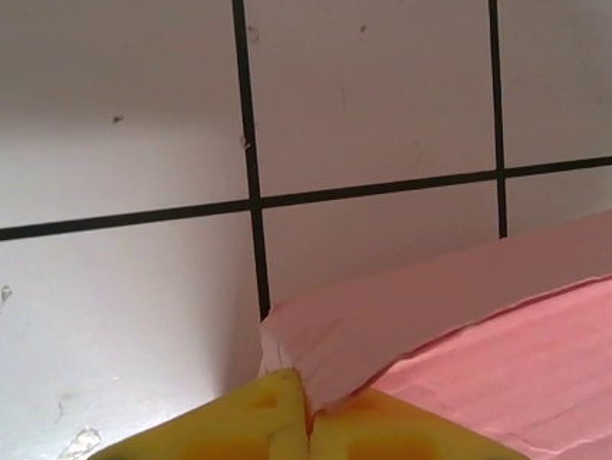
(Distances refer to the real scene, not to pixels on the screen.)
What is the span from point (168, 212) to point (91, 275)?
3.1cm

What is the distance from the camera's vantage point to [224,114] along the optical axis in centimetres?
18.4

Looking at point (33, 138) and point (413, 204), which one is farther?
point (413, 204)

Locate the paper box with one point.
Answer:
(588,314)

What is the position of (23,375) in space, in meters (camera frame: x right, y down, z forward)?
(-0.086, 0.044, 0.174)

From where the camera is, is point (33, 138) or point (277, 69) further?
point (277, 69)

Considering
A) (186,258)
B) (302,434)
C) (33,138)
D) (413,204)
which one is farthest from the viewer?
(413,204)

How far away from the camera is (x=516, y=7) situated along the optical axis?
21.6 cm

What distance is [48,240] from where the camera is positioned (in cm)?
17.1

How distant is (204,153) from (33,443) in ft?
0.34

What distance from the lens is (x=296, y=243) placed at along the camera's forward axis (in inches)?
7.82

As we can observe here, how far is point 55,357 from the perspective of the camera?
0.580ft

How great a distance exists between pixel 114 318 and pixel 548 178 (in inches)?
6.86

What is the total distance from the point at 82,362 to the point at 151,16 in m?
0.11

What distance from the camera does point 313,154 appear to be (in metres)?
0.20

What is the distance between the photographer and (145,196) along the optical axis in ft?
0.59

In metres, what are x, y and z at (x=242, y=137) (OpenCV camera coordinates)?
(-0.021, -0.031, 0.187)

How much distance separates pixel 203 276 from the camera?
18.9cm
